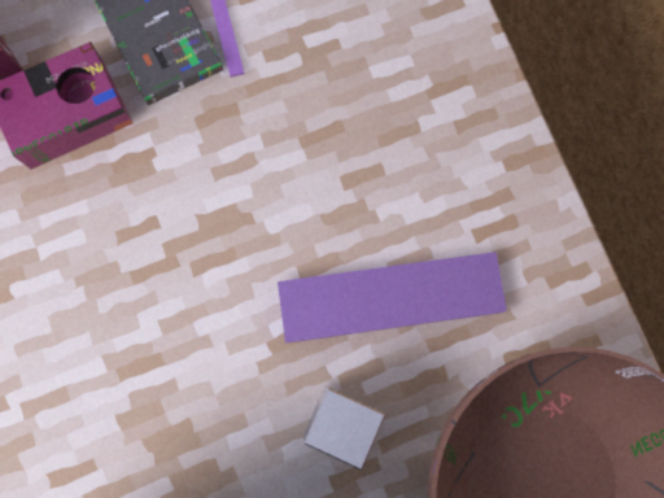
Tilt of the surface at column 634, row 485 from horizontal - 49 degrees
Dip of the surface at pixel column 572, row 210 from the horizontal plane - 0 degrees
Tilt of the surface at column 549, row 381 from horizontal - 55 degrees
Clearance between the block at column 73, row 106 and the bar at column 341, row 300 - 0.13 meters
